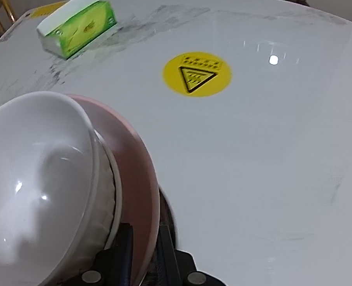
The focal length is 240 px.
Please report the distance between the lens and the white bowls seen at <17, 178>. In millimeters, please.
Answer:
136 millimetres.
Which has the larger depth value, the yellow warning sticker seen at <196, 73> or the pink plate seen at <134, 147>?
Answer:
The yellow warning sticker.
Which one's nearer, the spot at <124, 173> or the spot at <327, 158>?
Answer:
The spot at <124, 173>.
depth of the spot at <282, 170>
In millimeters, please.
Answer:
251 millimetres.
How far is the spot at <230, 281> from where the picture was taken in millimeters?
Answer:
196 millimetres.
